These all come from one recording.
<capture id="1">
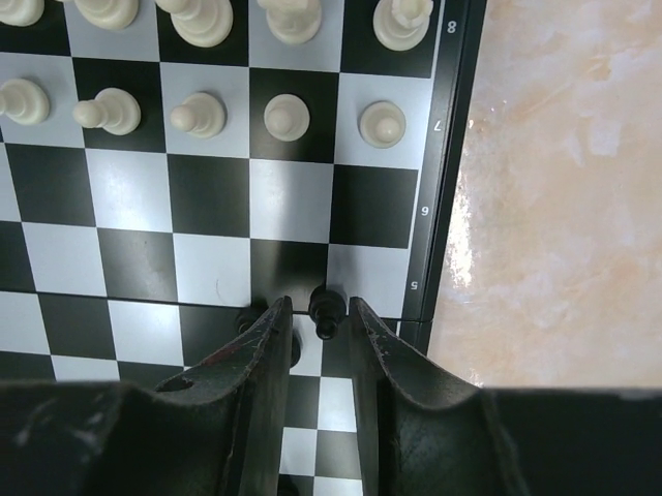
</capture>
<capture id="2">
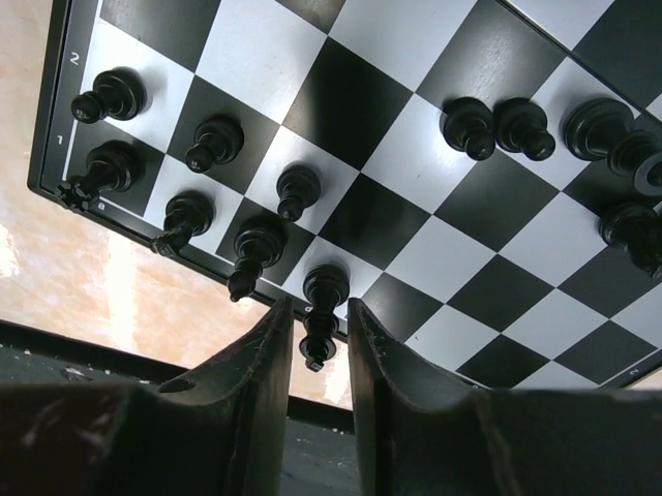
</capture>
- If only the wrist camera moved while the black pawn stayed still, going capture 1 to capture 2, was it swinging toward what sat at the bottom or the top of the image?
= the bottom
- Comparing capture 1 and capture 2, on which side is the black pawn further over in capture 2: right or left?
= left
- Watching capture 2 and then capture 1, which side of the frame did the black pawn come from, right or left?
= left
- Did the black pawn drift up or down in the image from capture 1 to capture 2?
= up
